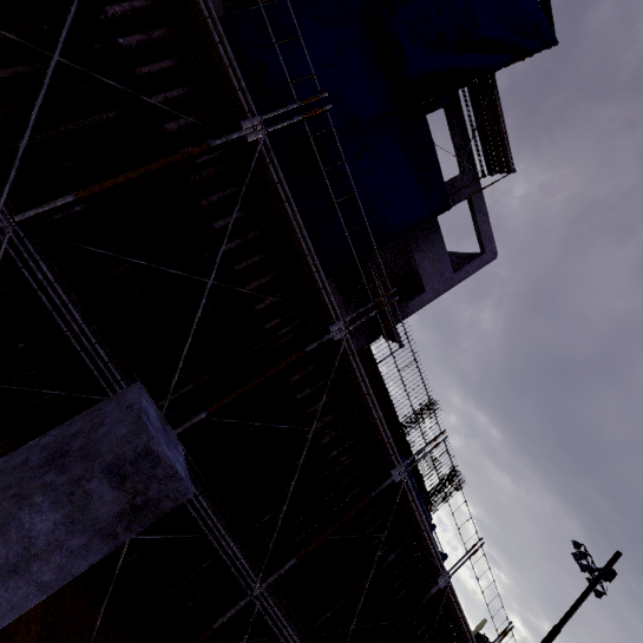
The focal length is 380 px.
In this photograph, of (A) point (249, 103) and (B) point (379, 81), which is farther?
(B) point (379, 81)

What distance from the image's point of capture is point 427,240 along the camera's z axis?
16611mm

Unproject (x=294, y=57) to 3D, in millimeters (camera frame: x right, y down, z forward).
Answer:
(-817, -7843, 10751)

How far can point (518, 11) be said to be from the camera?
550 inches

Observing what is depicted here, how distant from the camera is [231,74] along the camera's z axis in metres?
5.77

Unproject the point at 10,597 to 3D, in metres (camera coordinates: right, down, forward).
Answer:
(-1.60, 1.41, 1.98)

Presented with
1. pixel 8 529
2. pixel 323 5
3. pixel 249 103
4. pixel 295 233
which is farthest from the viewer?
pixel 323 5

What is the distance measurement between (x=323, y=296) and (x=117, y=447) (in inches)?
217

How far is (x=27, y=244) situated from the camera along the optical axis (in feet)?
16.5

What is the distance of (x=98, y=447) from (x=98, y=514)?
39 centimetres

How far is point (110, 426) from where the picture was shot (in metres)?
2.14

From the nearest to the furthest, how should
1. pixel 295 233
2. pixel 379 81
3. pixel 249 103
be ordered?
1. pixel 249 103
2. pixel 295 233
3. pixel 379 81

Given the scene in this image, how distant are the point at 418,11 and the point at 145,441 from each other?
49.7ft

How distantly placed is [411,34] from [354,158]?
4.37 meters

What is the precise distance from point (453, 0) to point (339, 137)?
651 cm

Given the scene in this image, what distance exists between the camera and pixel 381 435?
9.39 m

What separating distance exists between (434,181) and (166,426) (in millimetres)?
13820

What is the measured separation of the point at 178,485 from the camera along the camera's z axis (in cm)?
227

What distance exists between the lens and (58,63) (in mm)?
5982

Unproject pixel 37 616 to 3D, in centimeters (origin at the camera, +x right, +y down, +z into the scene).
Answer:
(-422, 436, 574)

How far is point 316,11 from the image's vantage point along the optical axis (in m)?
10.8

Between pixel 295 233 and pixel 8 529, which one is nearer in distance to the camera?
pixel 8 529
